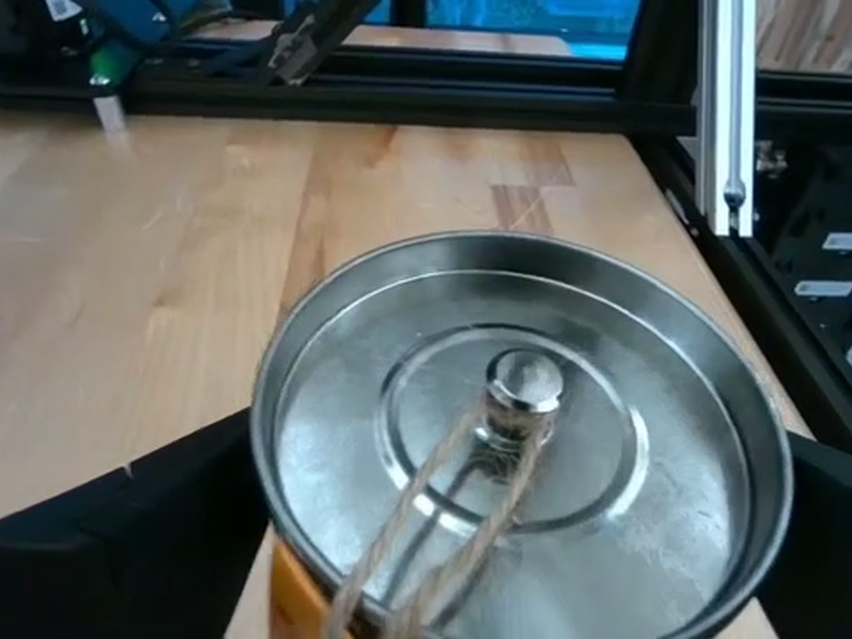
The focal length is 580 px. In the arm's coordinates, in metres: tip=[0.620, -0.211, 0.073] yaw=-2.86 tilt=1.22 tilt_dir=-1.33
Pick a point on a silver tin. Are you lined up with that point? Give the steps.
Silver tin: pixel (519, 435)
Where the gripper would land if lowered vertically: (488, 425)
Gap right in the picture ≈ 0.000 m
Gap up in the picture ≈ -0.019 m
Picture right, in the arm's axes = (cos(yaw), sin(yaw)) = (cos(-2.86), sin(-2.86)) = (-0.961, -0.278)
Picture up, in the arm's axes = (-sin(yaw), cos(yaw)) = (0.278, -0.961)
Move = gap right · picture right + gap up · picture up = 0.000 · (-0.961, -0.278) + (-0.019) · (0.278, -0.961) = (-0.005, 0.018) m
New position = tip + move = (0.620, -0.211) + (-0.005, 0.018) = (0.615, -0.193) m
Distance to move = √((-0.005)² + 0.018²) = 0.019 m
Lined up (within 0.02 m)? 0.019 < 0.02, so yes
